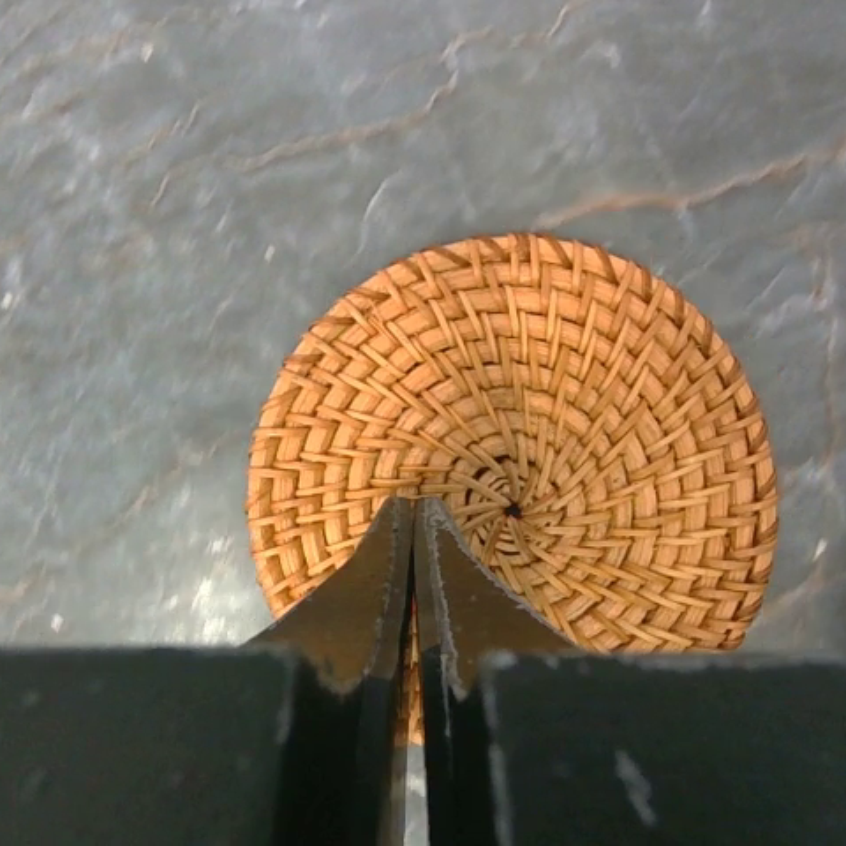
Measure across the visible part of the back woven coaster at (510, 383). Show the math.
True size ≈ 9.9 cm
Edge pixels: (262, 408), (772, 465)
Apparent size = √((772 - 262)² + (465 - 408)²) = 513 px
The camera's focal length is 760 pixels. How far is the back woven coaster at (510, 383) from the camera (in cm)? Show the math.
Distance from the camera = focal length · true size / apparent size = 760 · 9.9 / 513 = 14.7 cm
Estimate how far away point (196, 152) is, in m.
0.160
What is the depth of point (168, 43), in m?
0.160
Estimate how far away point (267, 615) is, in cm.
16.2
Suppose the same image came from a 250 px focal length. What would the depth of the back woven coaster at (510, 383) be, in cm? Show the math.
Distance from the camera = focal length · true size / apparent size = 250 · 9.9 / 513 = 4.8 cm
